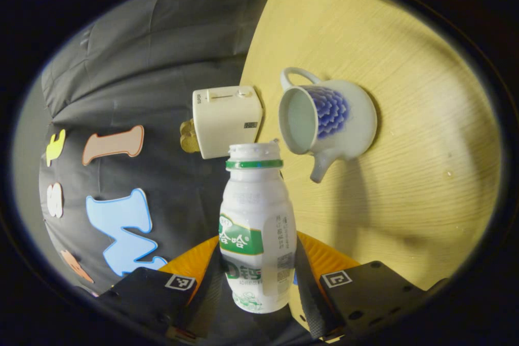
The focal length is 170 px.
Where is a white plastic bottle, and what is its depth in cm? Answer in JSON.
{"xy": [256, 219], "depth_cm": 9.1}
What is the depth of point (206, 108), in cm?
34.6
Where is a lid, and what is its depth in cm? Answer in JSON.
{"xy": [251, 155], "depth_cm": 9.8}
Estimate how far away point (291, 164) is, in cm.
33.2
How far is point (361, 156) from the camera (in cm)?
16.3
